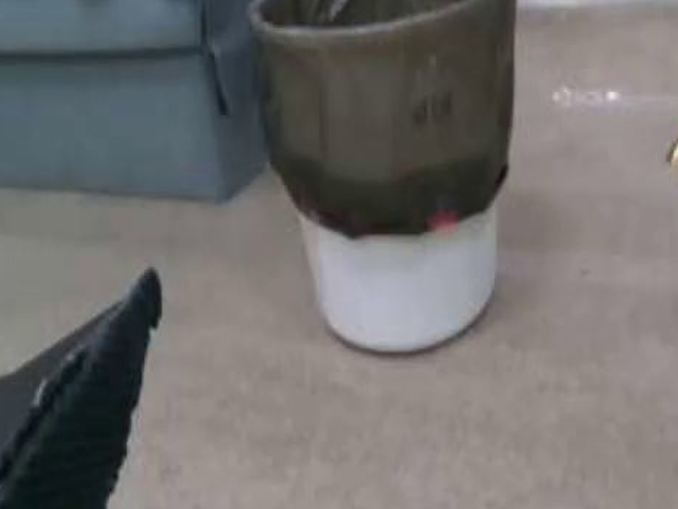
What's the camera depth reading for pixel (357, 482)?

22.9 inches

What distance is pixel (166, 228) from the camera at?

39.6 inches

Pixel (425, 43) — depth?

23.5 inches

